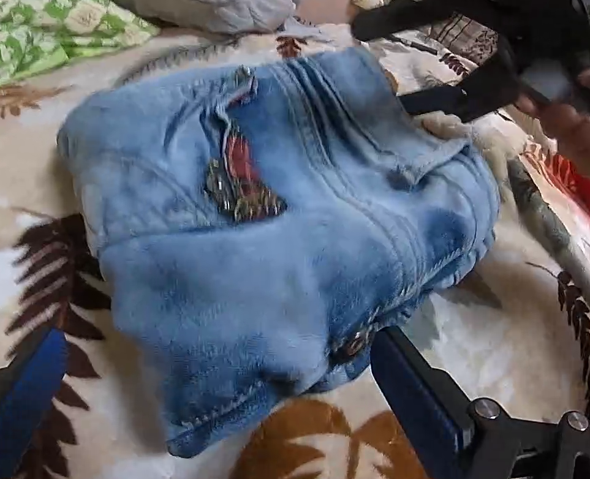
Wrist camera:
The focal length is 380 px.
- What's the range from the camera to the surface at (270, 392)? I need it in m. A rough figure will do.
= 0.12
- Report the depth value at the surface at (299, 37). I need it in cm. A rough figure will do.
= 52
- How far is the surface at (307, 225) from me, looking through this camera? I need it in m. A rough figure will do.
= 0.14
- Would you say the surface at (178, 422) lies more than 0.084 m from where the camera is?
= yep
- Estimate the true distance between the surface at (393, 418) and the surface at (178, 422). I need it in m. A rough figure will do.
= 0.11
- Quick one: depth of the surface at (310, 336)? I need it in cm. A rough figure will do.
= 11
